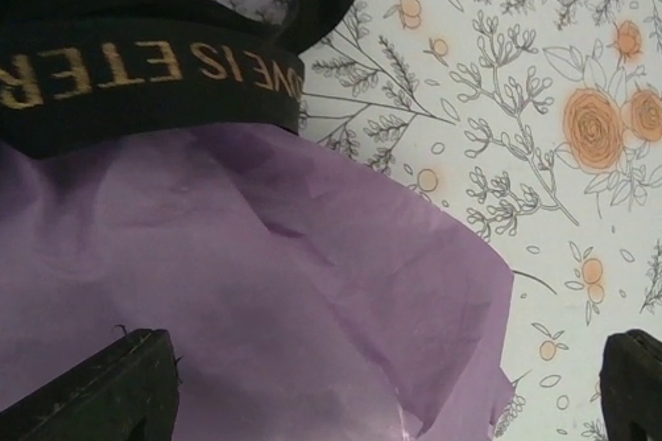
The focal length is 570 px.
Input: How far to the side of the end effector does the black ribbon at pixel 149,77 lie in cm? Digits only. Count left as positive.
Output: 4.7
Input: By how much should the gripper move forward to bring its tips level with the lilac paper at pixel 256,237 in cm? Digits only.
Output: 3.0
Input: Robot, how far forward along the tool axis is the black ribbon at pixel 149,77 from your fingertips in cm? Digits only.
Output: 3.4
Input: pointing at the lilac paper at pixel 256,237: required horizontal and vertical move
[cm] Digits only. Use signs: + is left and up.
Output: (2.9, 0.5)
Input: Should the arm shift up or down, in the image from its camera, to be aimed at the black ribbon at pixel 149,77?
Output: up
